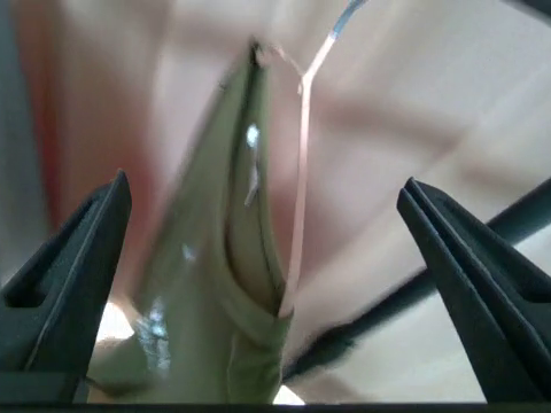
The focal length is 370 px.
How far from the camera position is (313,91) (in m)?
0.457

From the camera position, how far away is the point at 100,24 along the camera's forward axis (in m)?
0.384

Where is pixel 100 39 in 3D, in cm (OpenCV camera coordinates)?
(-19.4, -18.5, 39.7)

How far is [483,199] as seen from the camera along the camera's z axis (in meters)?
0.536

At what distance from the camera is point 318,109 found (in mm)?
476

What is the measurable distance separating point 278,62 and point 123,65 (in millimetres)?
180

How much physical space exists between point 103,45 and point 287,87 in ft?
0.705

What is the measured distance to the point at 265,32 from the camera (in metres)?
0.401

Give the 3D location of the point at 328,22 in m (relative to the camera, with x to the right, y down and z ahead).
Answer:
(0.055, -0.192, 0.396)

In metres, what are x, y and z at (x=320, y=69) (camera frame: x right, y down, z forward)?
(0.051, -0.157, 0.435)

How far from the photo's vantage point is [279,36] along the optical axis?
0.404 metres

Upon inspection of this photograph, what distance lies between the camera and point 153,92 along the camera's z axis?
0.450 meters

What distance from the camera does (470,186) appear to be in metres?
0.527

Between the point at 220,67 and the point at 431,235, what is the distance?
1.199 feet

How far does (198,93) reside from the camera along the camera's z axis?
0.455 meters
